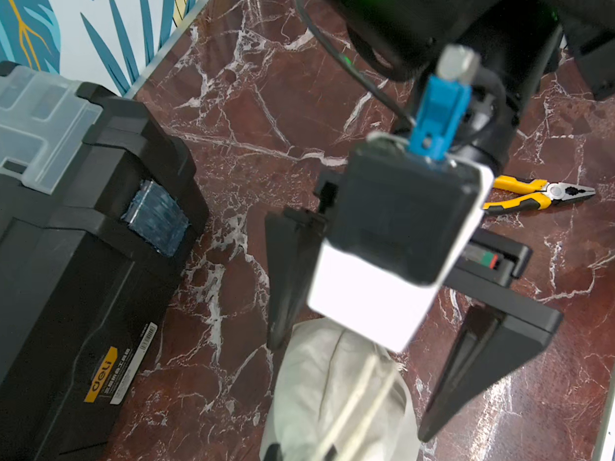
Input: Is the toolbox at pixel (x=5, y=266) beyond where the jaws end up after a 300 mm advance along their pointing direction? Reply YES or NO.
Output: NO
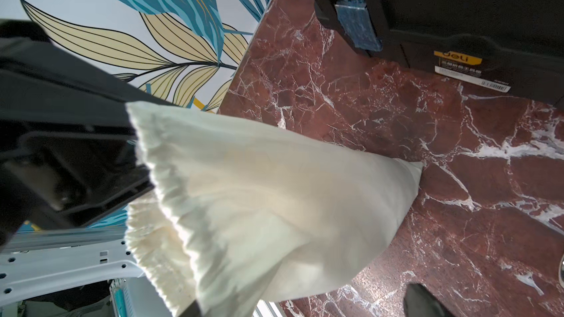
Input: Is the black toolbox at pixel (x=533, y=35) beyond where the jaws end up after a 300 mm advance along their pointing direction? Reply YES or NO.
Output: NO
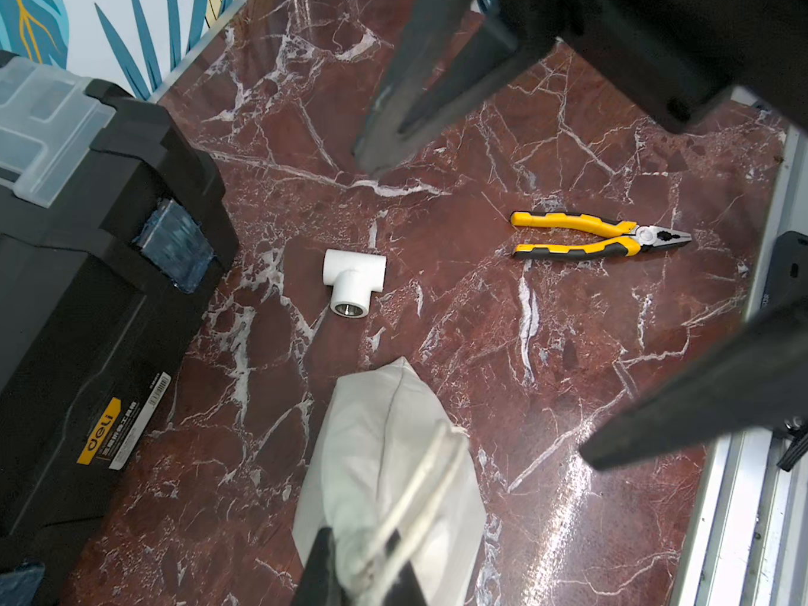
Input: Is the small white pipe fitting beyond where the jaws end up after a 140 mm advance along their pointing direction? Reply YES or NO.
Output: YES
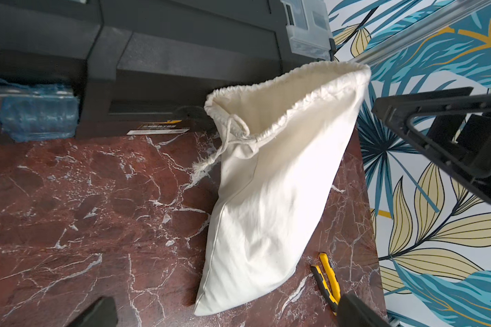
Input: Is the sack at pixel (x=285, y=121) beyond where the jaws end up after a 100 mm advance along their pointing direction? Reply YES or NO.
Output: YES
